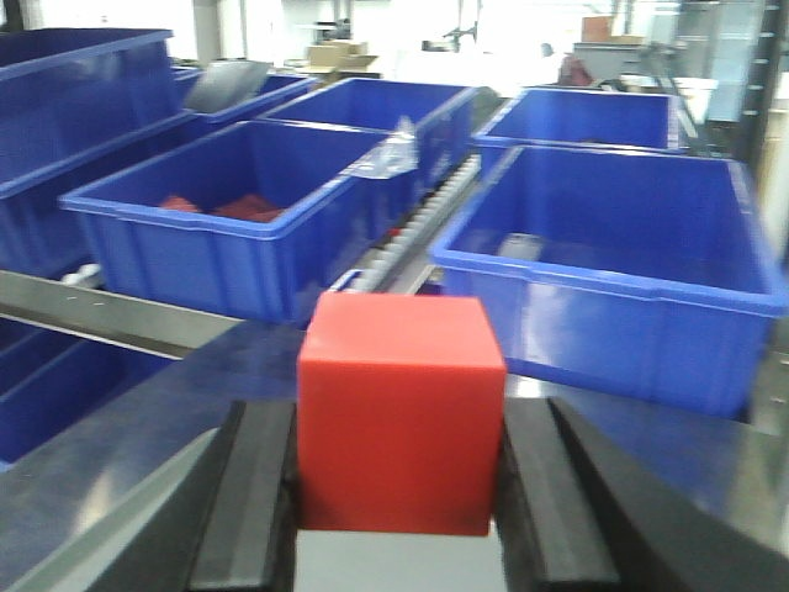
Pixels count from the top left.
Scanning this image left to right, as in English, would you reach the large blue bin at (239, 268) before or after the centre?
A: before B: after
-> A
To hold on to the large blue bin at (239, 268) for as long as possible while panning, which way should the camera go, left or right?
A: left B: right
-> A
